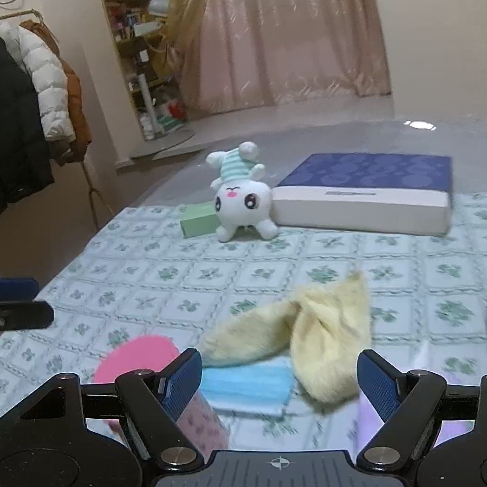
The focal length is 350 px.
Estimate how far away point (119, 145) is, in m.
1.694
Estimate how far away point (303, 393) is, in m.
0.375
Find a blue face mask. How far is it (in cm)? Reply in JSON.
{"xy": [258, 388], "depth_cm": 39.4}
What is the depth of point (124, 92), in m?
1.665
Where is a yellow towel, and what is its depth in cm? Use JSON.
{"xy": [325, 323], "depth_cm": 40.6}
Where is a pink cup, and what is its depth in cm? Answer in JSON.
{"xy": [152, 352], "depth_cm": 29.0}
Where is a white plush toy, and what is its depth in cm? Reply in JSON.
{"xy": [243, 199], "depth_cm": 62.6}
